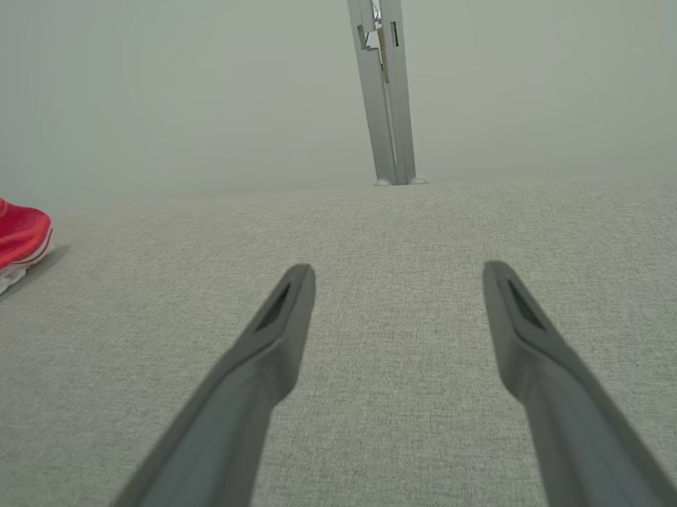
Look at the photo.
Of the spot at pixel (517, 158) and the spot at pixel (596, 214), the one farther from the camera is the spot at pixel (517, 158).
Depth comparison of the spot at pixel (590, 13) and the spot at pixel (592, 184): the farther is the spot at pixel (590, 13).
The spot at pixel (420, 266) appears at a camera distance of 0.316 m.
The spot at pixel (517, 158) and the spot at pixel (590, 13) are 0.236 m apart.
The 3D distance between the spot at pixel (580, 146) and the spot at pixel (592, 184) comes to 0.323 m.
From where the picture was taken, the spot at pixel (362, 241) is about 0.361 m away.
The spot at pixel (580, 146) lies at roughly 0.650 m from the camera.
